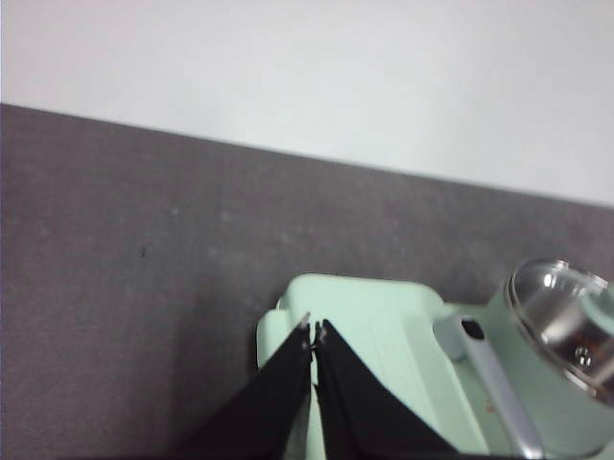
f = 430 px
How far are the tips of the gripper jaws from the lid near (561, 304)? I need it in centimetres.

Measured at the fingertips, my distance to the lid near (561, 304) is 41.5 cm.

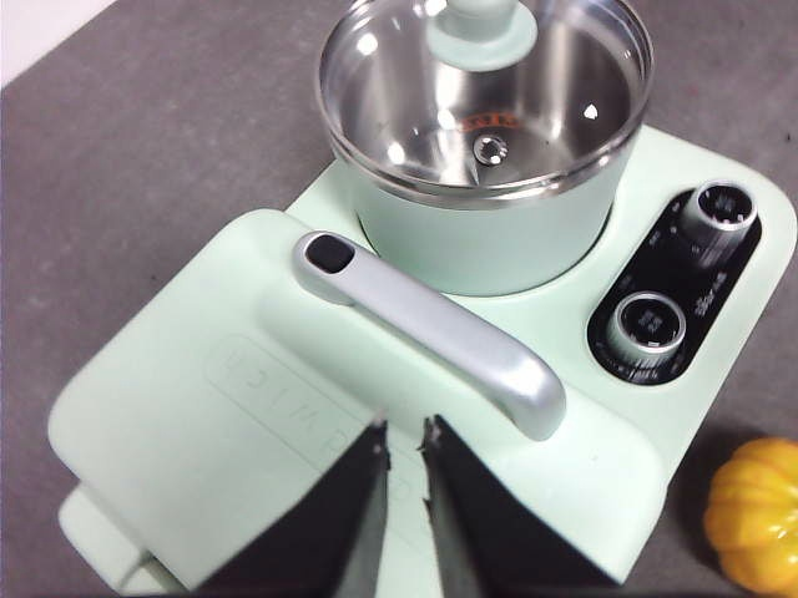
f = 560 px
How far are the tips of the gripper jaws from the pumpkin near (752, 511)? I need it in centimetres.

Measured at the fingertips, my distance to the pumpkin near (752, 511) is 23.0 cm.

